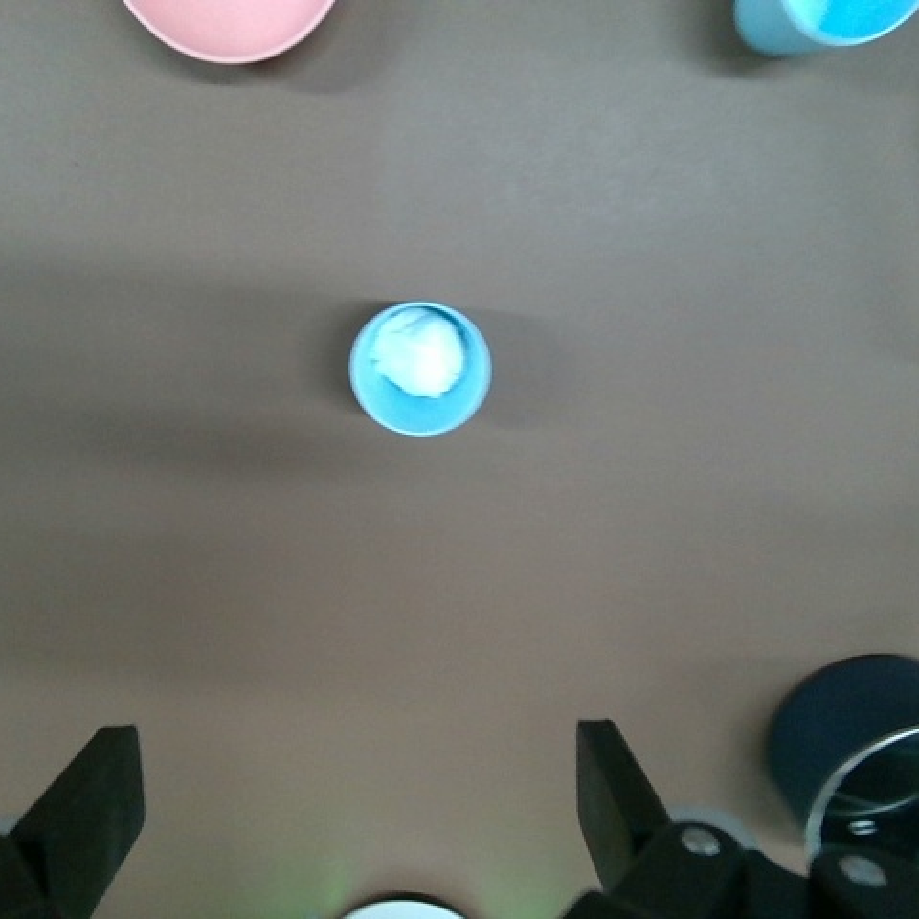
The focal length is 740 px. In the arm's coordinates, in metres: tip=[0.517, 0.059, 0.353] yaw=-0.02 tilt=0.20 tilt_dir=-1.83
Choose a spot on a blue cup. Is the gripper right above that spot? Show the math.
Blue cup: at (416, 416)
Where the gripper would land: (412, 400)
Gap right in the image ≈ 0.002 m
Gap up in the image ≈ -0.007 m
Image right, in the arm's axes = (cos(yaw), sin(yaw)) = (cos(-0.02), sin(-0.02)) = (1.000, -0.020)
Image up, in the arm's axes = (-sin(yaw), cos(yaw)) = (0.020, 1.000)
Move = gap right * image right + gap up * image up = 0.002 * (1.000, -0.020) + (-0.007) * (0.020, 1.000) = (0.002, -0.007) m
New position = tip + move = (0.517, 0.059) + (0.002, -0.007) = (0.519, 0.052) m
Distance to move = sqrt(0.002^2 + (-0.007)^2) = 0.007 m
Lined up (within 0.02 m)? 0.007 < 0.02, so yes
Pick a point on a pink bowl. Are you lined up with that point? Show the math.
Pink bowl: at (207, 29)
Where the gripper would land: (412, 400)
Gap right in the image ≈ -0.113 m
Gap up in the image ≈ 0.213 m
Image right, in the arm's axes = (cos(yaw), sin(yaw)) = (cos(-0.02), sin(-0.02)) = (1.000, -0.020)
Image up, in the arm's axes = (-sin(yaw), cos(yaw)) = (0.020, 1.000)
Move = gap right * image right + gap up * image up = -0.113 * (1.000, -0.020) + 0.213 * (0.020, 1.000) = (-0.109, 0.215) m
New position = tip + move = (0.517, 0.059) + (-0.109, 0.215) = (0.408, 0.274) m
Distance to move = sqrt((-0.109)^2 + 0.215^2) = 0.241 m
Lined up (within 0.02 m)? 0.241 >= 0.02, so no
